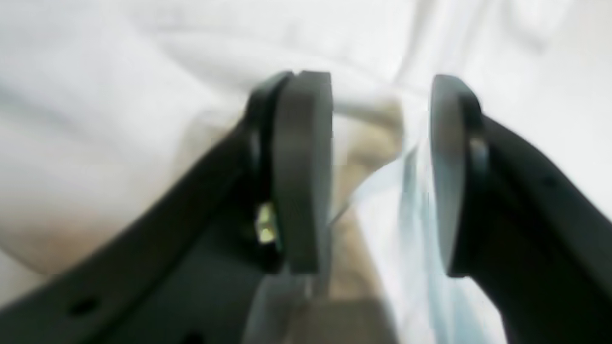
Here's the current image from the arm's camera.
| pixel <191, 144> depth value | 0.184 metres |
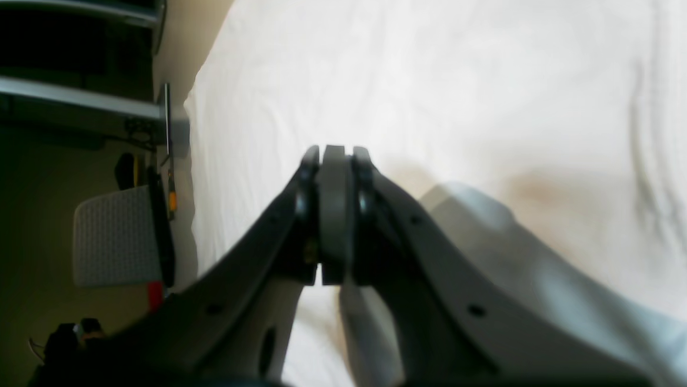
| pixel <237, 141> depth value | 0.398 metres |
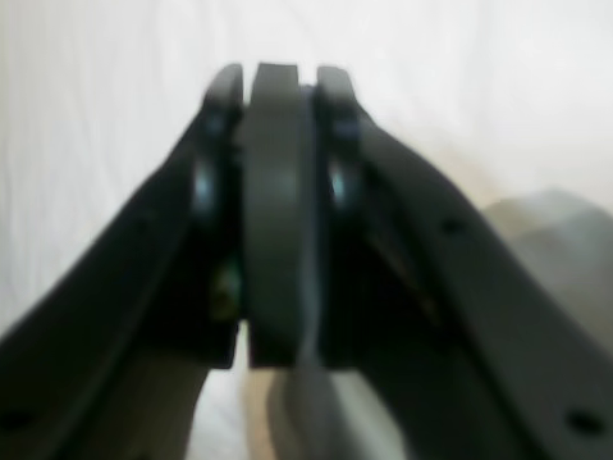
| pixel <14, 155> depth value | 0.448 metres |
